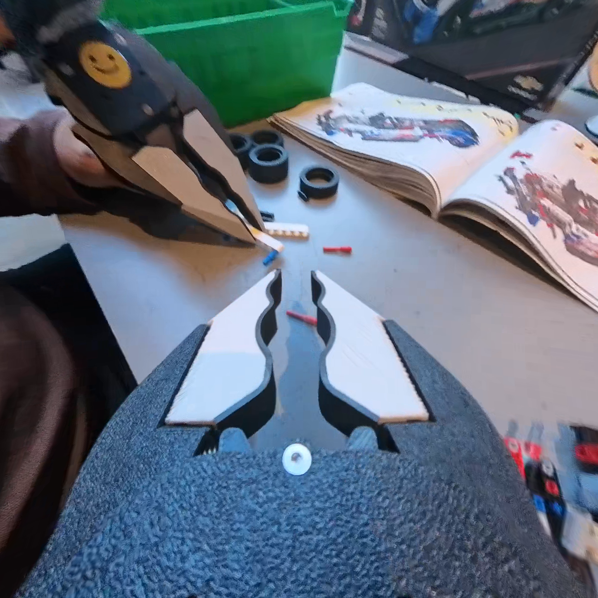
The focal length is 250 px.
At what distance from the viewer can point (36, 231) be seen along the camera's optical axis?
113.3cm

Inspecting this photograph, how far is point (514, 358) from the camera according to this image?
18.2 centimetres

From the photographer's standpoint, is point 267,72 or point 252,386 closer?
point 252,386

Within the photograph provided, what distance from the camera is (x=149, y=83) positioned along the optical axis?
17.2 cm

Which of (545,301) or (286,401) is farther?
(545,301)

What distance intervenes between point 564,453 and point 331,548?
19.8 centimetres

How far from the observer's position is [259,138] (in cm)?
31.5

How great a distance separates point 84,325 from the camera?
310 millimetres

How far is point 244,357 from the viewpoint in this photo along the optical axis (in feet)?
0.264

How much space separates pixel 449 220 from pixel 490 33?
1.281ft

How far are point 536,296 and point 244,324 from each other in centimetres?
24.8

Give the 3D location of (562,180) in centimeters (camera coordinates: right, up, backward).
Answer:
(25.4, 11.5, -24.2)

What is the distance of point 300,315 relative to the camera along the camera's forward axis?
0.632 feet

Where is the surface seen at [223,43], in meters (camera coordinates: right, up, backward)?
(-0.080, 0.271, -0.266)

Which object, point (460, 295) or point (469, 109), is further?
point (469, 109)

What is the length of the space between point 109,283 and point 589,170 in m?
0.475

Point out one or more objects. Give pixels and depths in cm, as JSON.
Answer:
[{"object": "green bin", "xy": [239, 61], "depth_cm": 28.7}, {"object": "sleeve", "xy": [29, 155], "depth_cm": 21.5}, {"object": "dark box", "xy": [485, 42], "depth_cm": 40.2}]

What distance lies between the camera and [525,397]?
168 mm
